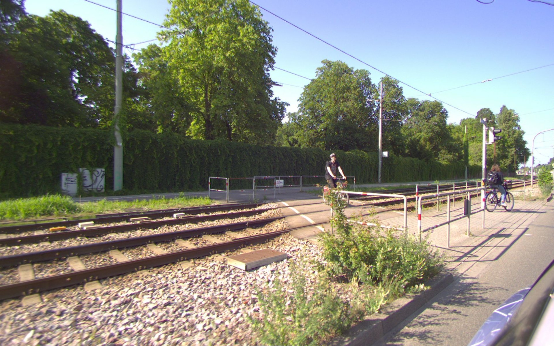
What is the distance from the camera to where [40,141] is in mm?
11716

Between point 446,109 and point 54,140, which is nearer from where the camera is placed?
point 54,140

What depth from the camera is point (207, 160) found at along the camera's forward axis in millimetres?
16992

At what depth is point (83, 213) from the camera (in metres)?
8.47

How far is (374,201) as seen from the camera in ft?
46.4

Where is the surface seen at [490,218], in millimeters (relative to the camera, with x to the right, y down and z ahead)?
(6785, 1463, 8926)

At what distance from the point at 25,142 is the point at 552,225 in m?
18.3

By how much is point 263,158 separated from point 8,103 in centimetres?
1329

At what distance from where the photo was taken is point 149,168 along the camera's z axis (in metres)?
14.7

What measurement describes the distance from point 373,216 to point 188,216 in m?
5.53

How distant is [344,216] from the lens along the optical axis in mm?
8583

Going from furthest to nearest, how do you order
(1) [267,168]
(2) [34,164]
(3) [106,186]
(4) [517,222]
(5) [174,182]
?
(1) [267,168], (5) [174,182], (3) [106,186], (2) [34,164], (4) [517,222]

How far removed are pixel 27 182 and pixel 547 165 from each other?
32.0 m

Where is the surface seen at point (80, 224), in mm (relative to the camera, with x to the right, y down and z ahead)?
(-4933, 1344, 7329)

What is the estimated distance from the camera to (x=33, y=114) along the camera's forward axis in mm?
12873

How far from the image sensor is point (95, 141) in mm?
13106

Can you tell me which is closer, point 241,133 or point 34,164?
point 34,164

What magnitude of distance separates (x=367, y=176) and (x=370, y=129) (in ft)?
25.7

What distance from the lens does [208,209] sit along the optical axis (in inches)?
406

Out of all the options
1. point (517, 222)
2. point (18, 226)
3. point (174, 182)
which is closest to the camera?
point (18, 226)

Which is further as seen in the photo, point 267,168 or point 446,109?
point 446,109

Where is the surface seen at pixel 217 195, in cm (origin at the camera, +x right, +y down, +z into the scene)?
(-288, 125, 1471)

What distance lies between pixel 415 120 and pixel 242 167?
4447cm
